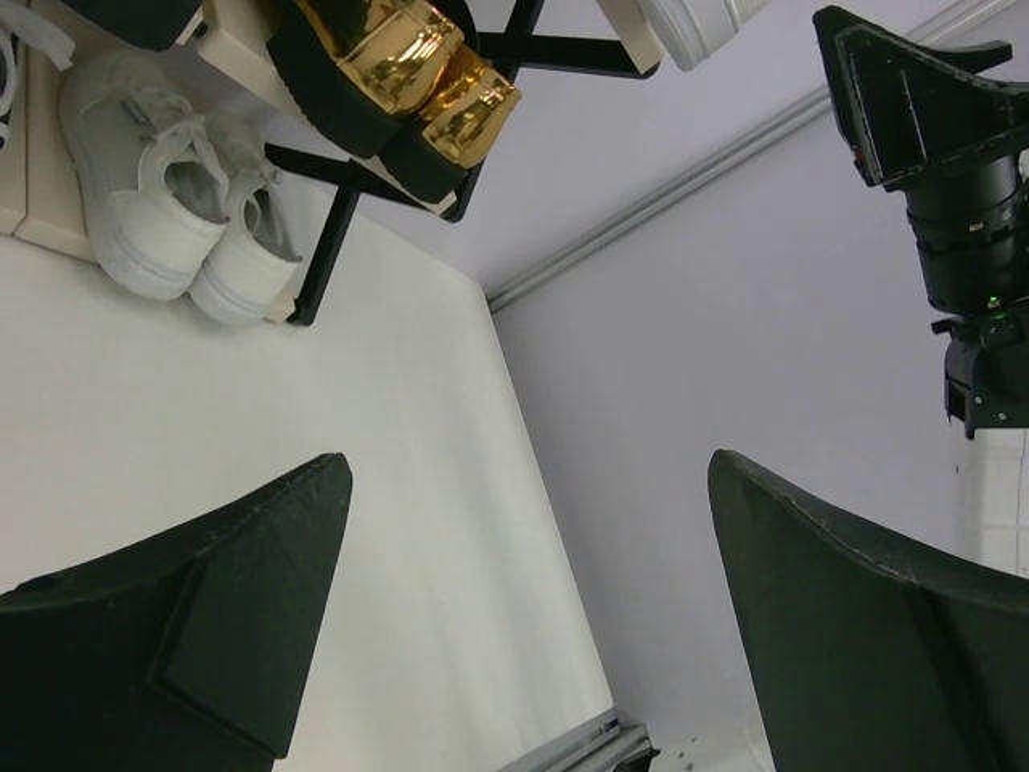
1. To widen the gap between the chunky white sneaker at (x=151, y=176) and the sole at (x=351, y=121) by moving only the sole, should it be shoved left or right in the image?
right
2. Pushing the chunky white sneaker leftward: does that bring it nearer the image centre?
no
